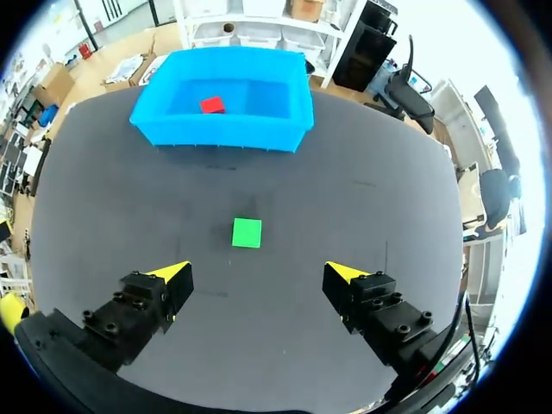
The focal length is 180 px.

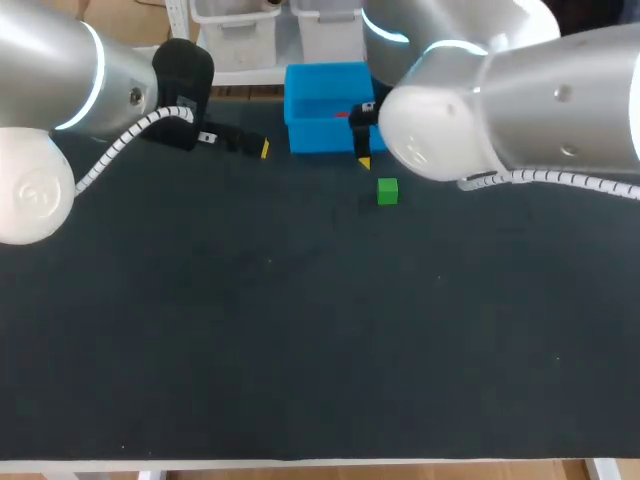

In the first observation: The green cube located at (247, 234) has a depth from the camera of 187 mm.
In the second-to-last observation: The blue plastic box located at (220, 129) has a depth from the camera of 200 mm.
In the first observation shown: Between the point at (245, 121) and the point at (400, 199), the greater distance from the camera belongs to the point at (400, 199).
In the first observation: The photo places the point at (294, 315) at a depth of 194 mm.
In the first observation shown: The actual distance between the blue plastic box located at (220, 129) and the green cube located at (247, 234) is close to 124 mm.
